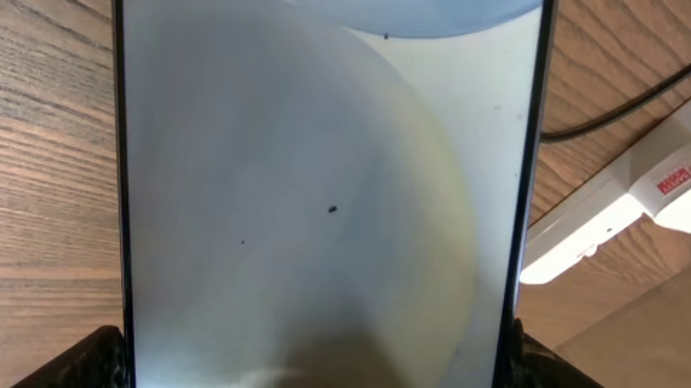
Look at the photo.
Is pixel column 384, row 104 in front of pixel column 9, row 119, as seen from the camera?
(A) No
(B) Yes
(B)
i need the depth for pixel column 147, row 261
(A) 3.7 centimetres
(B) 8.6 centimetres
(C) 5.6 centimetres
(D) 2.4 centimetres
(B)
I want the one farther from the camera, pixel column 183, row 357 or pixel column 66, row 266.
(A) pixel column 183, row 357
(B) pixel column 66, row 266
(B)
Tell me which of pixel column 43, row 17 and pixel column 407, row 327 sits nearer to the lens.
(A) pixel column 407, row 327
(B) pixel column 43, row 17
(A)
